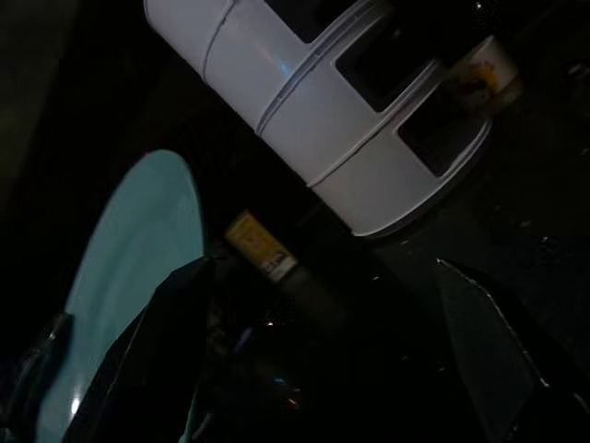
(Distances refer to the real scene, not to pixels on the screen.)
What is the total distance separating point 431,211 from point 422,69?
17.5 cm

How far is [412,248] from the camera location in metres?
0.390

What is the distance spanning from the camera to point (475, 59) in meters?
0.512

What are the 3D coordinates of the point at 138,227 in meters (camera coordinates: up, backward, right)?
(-0.008, -0.252, -0.106)

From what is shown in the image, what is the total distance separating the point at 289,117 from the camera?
43.5 cm

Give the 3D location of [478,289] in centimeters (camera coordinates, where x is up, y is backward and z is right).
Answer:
(-1.7, -8.5, 4.2)

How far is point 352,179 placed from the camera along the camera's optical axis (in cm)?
44.0

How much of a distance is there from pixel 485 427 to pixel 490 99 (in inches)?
20.79

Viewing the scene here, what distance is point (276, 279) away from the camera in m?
0.717

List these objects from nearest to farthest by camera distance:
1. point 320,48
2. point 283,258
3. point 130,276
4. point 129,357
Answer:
point 129,357, point 130,276, point 320,48, point 283,258

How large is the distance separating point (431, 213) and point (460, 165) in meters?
0.066

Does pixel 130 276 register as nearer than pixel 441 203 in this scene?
Yes

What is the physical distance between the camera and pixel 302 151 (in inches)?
17.76

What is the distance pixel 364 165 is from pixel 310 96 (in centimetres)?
9.9

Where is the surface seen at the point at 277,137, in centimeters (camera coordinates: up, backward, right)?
(9.5, -46.0, -2.3)

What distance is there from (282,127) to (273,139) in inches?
1.03

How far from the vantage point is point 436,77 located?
17.50 inches

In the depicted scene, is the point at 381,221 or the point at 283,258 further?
the point at 283,258

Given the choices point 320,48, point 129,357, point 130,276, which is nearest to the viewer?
point 129,357

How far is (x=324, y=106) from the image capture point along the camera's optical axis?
0.419m

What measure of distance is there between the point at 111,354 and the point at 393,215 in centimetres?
39.3

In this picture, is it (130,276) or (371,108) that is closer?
(130,276)

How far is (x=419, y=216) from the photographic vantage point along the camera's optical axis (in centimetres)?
42.9
